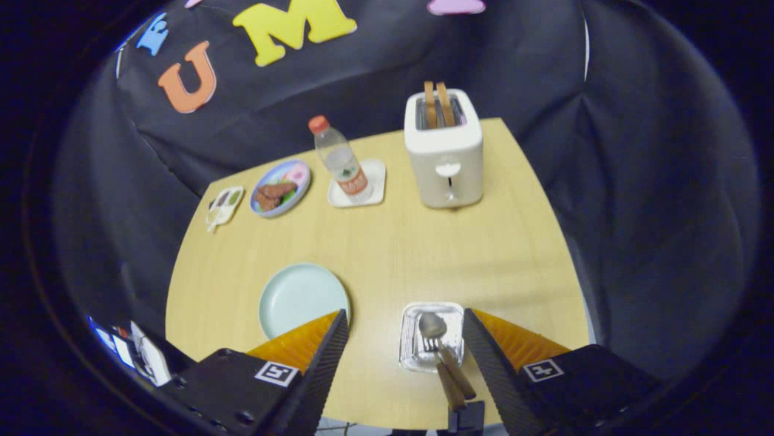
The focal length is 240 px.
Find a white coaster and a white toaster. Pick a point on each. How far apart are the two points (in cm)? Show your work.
White coaster: at (374, 168), depth ≈ 57.3 cm
White toaster: at (443, 147), depth ≈ 33.2 cm
Offset across the image ≈ 13.3 cm
Depth offset = 57.3 - 33.2 = 24.1 cm
Straight-line distance = √(offset across the image² + depth offset²) = √(13.3² + 24.1²) = 27.5 cm
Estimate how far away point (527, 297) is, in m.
0.318
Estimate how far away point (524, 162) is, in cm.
49.3
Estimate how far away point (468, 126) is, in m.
0.340
